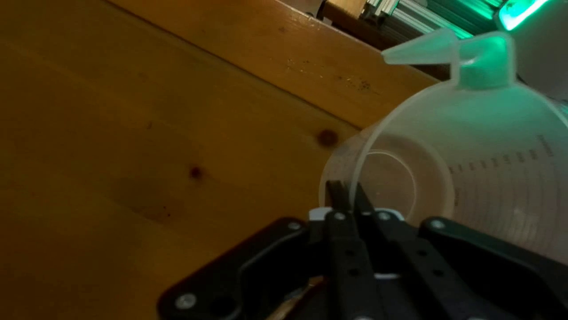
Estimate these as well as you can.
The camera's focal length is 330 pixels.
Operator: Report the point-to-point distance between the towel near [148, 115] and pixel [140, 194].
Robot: I don't see any towel in this image.
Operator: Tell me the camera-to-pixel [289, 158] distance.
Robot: The depth is 30.1 cm.
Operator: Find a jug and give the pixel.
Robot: [492, 120]
